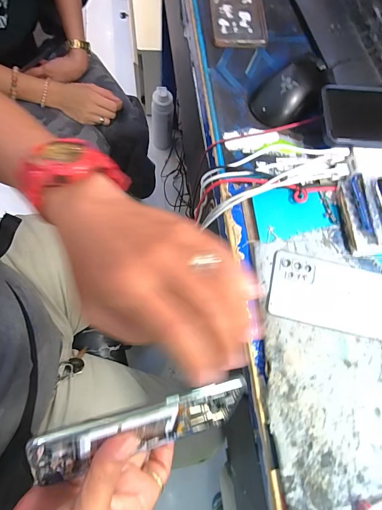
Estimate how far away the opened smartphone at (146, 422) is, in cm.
23.4
